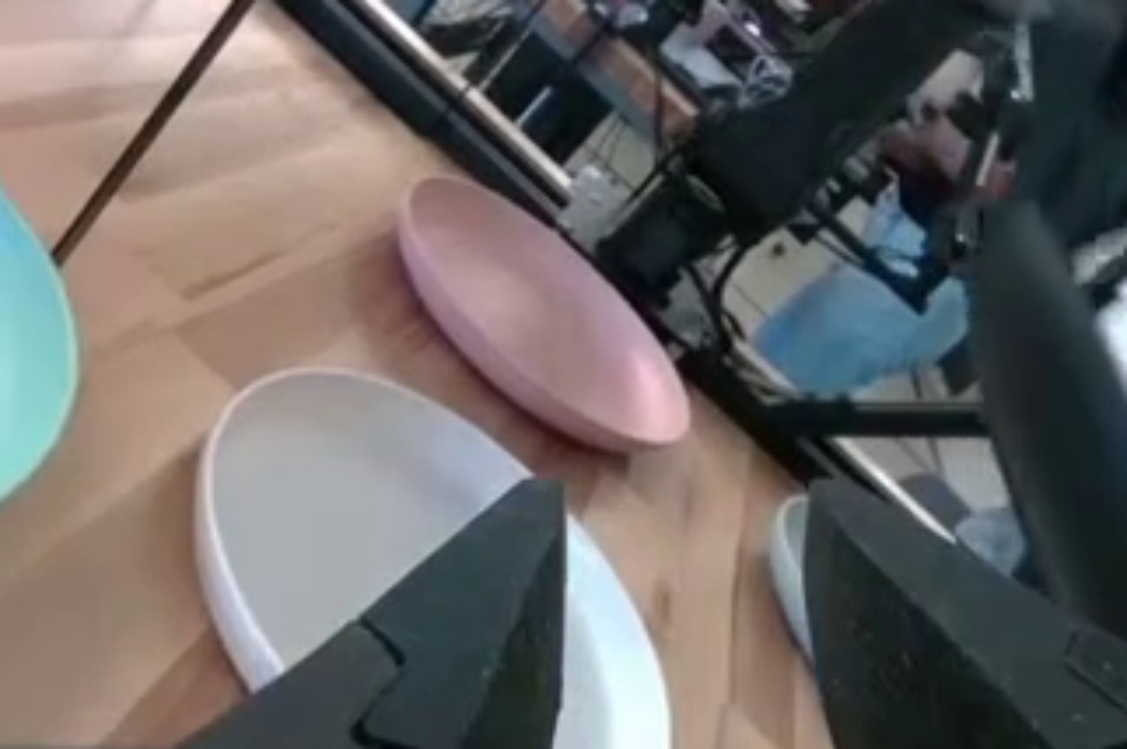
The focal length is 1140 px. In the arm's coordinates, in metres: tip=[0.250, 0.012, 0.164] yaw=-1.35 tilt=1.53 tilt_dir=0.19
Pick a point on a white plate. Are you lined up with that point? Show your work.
White plate: at (348, 477)
Going straight down, the gripper lands: below the image
Error right in the image ~ 0.019 m
Error up in the image ~ 0.262 m
Image right, in the arm's axes = (cos(yaw), sin(yaw)) = (cos(-1.35), sin(-1.35)) = (0.219, -0.976)
Image up, in the arm's axes = (-sin(yaw), cos(yaw)) = (0.976, 0.219)
Move = error right * image right + error up * image up = 0.019 * (0.219, -0.976) + 0.262 * (0.976, 0.219) = (0.260, 0.039) m
Goal = tip + move = (0.250, 0.012) + (0.260, 0.039) = (0.510, 0.051) m
Length of the move = sqrt(0.260**2 + 0.039**2) = 0.263 m
Lined up (within 0.02 m)? 0.263 >= 0.02, so no
